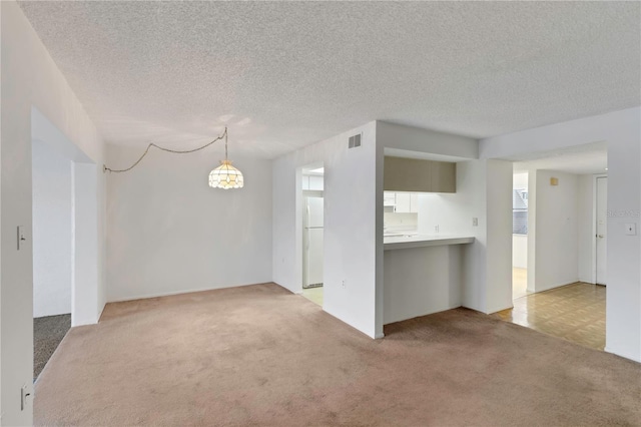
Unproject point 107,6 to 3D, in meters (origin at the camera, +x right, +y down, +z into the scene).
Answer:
(-1.05, -1.02, 1.56)

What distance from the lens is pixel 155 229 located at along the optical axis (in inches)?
208

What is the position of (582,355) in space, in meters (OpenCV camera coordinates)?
(2.58, 1.40, 3.13)

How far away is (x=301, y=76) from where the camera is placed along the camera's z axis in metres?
2.40

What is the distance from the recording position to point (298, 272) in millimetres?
5453

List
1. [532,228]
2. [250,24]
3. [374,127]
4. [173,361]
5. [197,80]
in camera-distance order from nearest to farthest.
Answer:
[250,24], [197,80], [173,361], [374,127], [532,228]

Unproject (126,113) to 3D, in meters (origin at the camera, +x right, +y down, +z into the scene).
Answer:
(-2.01, -1.04, 3.30)

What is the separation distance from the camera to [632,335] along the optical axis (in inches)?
119

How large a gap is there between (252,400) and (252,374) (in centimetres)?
39

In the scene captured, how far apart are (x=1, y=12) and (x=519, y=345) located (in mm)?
4647

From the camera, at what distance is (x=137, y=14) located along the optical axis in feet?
5.32

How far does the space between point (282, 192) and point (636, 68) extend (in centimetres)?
469

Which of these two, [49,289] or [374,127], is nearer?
[374,127]

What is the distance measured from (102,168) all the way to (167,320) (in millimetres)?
2355

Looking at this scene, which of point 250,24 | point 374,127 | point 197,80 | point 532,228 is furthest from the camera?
point 532,228

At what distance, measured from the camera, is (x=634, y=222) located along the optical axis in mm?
3014

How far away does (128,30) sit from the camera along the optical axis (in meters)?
1.77

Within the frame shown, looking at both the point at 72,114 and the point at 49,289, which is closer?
the point at 72,114

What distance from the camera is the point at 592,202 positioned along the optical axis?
613 centimetres

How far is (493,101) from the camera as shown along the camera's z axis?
9.60 ft

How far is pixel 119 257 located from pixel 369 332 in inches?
159

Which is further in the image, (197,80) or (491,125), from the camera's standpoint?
(491,125)

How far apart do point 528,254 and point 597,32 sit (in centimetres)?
469
